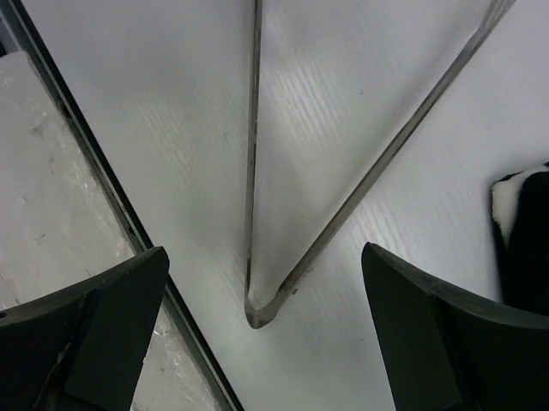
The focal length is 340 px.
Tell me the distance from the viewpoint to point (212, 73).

0.202 m or so.

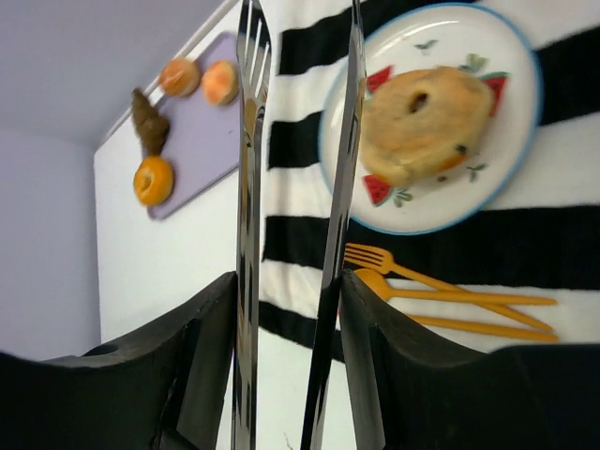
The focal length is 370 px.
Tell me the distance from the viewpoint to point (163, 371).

0.069 m or so.

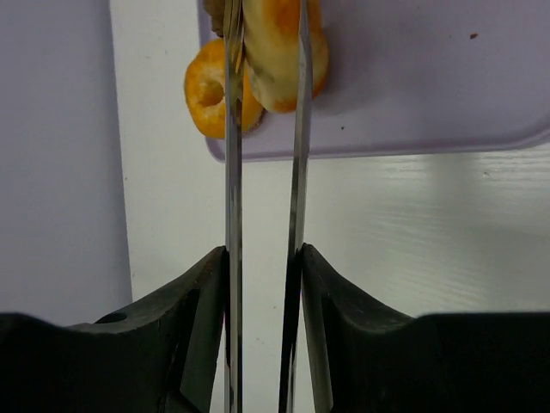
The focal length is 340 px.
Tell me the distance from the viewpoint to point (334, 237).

0.258 m or so.

